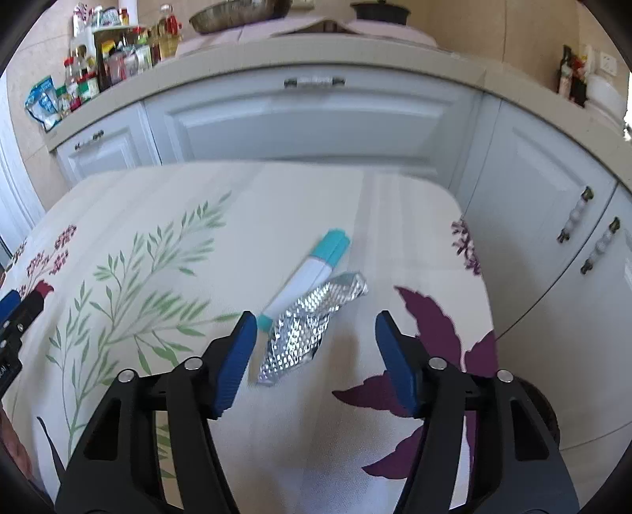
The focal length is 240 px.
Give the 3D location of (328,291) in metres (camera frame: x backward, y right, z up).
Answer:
(-0.139, 0.007, -0.021)

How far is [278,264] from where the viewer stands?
17.3cm

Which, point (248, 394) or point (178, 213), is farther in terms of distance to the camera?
point (178, 213)

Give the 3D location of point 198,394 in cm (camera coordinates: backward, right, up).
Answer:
(-6.2, -3.8, -4.4)

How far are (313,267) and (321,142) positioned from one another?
428 mm

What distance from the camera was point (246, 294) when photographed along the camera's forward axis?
6.13 inches

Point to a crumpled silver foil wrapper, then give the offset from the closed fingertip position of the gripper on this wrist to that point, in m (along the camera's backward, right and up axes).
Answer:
(308, 328), offset (0.005, -0.005, -0.002)

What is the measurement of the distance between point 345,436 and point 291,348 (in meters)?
0.055

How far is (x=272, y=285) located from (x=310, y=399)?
0.079 metres

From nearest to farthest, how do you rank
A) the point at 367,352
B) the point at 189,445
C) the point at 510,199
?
1. the point at 189,445
2. the point at 367,352
3. the point at 510,199

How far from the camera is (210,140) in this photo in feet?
1.541

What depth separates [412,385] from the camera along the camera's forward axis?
2.64 inches

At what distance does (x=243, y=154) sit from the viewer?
0.504 meters

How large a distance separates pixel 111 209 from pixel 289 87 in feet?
1.278

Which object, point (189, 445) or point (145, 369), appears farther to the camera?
point (145, 369)

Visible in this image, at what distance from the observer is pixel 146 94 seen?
0.340m

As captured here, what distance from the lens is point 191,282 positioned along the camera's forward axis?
0.531ft

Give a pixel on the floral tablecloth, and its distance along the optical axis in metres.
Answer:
(157, 221), 0.215 metres

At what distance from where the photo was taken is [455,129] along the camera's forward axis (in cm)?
47.4
